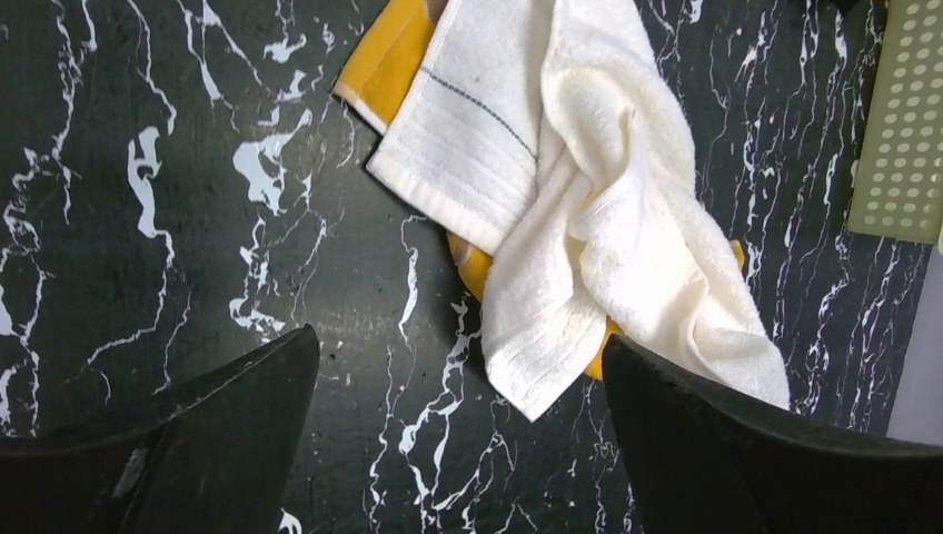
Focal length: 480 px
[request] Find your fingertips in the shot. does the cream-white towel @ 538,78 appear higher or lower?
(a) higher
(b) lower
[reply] (a)
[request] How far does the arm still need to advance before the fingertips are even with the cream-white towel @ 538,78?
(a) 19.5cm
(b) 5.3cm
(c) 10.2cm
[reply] (a)
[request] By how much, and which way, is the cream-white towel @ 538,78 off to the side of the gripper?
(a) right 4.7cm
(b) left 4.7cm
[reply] (a)
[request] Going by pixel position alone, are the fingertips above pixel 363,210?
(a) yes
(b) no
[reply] (b)
